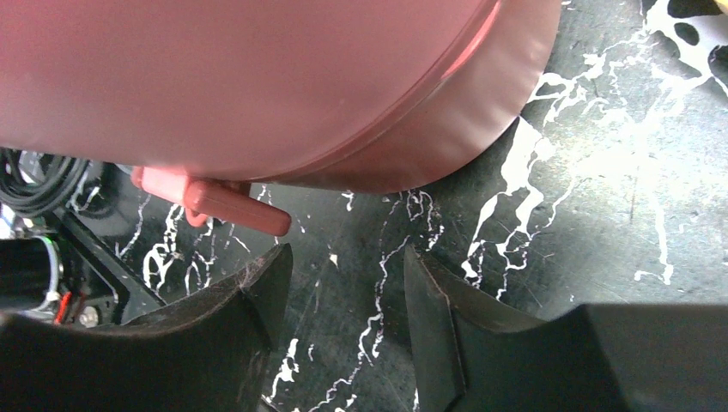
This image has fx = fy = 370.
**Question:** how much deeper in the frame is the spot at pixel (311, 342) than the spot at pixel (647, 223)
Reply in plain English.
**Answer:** The gap is 6.9 centimeters.

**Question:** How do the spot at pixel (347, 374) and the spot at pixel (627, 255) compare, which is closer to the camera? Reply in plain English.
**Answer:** That would be the spot at pixel (627, 255).

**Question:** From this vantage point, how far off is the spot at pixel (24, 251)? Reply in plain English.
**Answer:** 29.9 centimeters.

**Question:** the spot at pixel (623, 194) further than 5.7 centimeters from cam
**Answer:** yes

